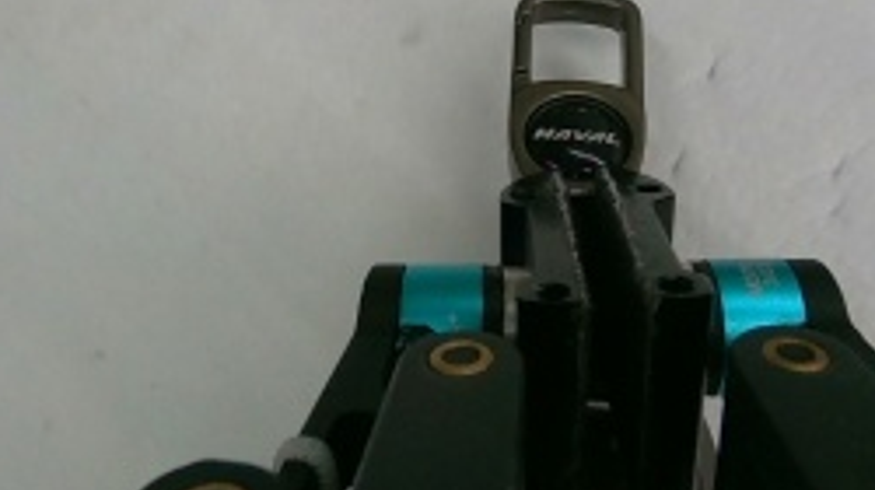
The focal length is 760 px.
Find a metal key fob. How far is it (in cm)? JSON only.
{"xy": [575, 117], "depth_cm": 11.2}
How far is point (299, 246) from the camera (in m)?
0.14
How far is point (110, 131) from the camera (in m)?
0.14
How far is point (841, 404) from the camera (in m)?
0.07
